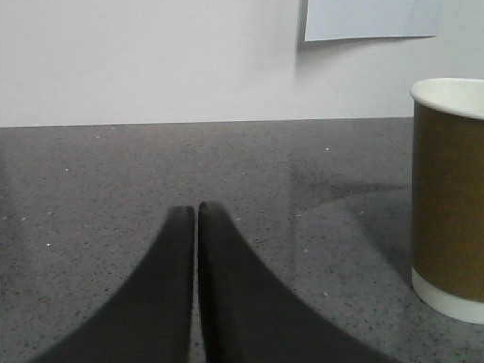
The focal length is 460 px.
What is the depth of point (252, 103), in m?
0.662
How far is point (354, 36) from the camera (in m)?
0.614
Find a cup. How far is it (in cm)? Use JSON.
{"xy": [459, 200], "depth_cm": 26.6}
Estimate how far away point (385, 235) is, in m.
0.367
